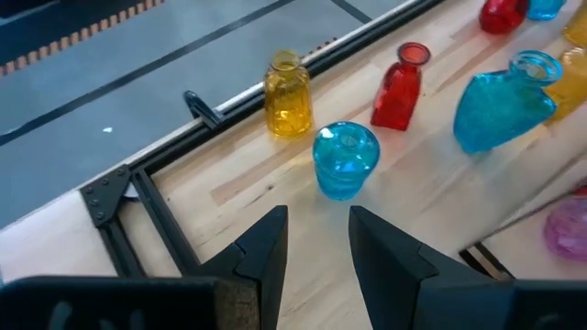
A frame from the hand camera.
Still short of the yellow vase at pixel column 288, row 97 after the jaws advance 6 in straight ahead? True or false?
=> true
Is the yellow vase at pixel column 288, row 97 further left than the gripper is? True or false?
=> true
